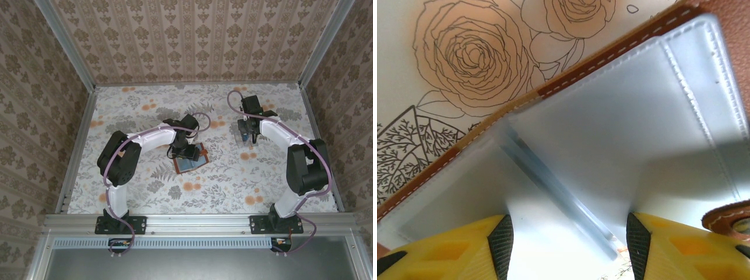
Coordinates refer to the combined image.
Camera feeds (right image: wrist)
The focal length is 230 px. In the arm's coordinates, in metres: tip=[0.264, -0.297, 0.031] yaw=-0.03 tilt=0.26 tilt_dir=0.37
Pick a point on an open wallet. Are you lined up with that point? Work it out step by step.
Open wallet: at (621, 117)
Spot straight below the gripper: (567, 216)
Error right in the picture: about 0.016 m
Error up in the picture: about 0.046 m
Picture right, in the arm's axes = (cos(yaw), sin(yaw)) = (cos(-0.03), sin(-0.03)) = (1.000, -0.030)
Picture up, in the arm's axes = (-sin(yaw), cos(yaw)) = (0.030, 1.000)
Move = error right * picture right + error up * picture up = 0.016 * (1.000, -0.030) + 0.046 * (0.030, 1.000) = (0.017, 0.046) m
Target = tip + move = (0.264, -0.297) + (0.017, 0.046) = (0.281, -0.251) m
Length of the move = sqrt(0.017^2 + 0.046^2) = 0.049 m
Lined up (within 0.02 m)? 0.049 >= 0.02, so no
